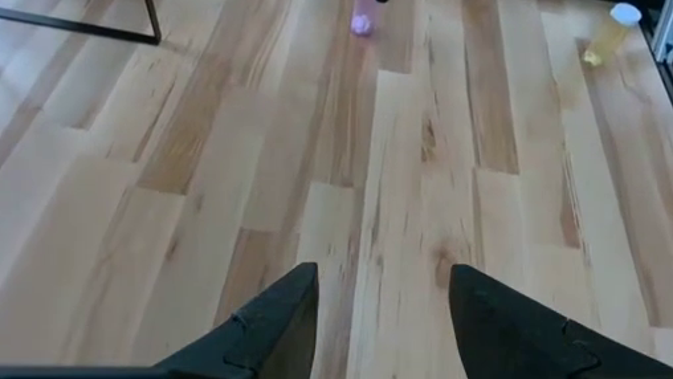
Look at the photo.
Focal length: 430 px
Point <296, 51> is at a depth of 42 cm.
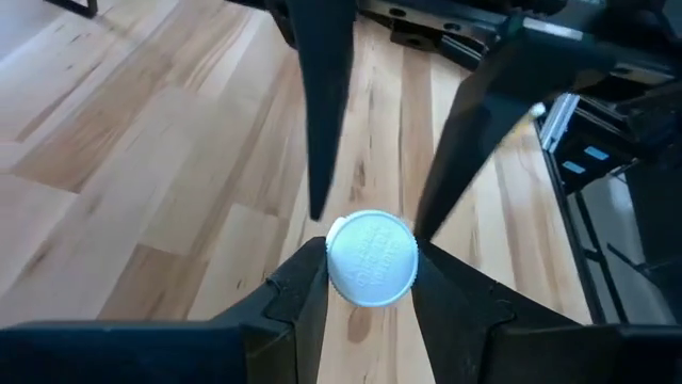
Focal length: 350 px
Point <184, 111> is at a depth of 27 cm.
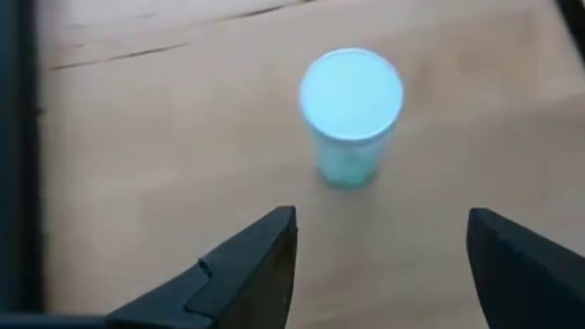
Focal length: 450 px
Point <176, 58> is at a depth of 20 cm.
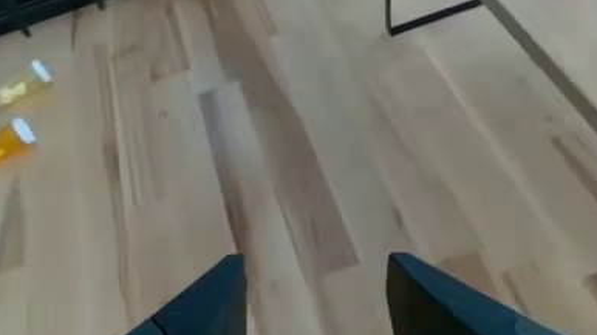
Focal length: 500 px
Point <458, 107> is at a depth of 44 cm.
